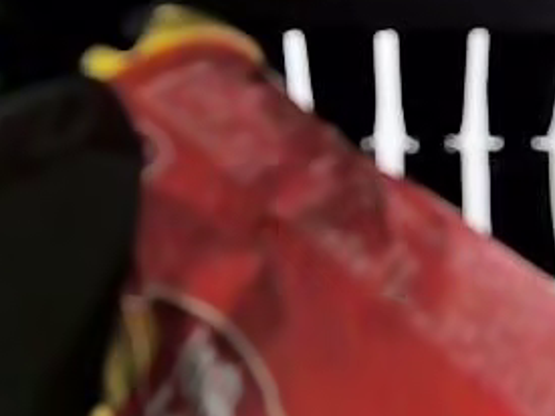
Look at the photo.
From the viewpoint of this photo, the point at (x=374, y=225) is 7.8 cm away.
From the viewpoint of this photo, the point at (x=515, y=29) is 6.7 cm away.
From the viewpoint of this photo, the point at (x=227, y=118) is 8.5 cm away.
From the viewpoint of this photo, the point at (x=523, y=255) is 11.8 cm away.
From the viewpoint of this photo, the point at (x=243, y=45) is 9.2 cm away.
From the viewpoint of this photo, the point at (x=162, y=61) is 8.7 cm away.
